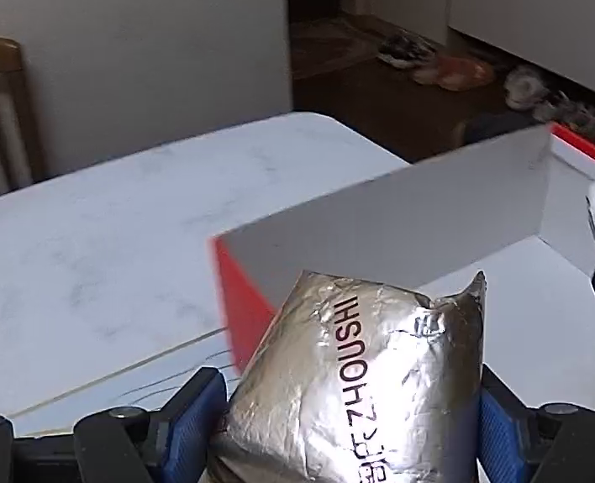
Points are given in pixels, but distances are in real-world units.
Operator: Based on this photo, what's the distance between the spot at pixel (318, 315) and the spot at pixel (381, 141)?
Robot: 212.2 cm
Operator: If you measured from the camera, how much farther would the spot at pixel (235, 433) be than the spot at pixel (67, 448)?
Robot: 3.5 cm
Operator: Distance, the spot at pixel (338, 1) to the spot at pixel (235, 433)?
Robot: 336.1 cm
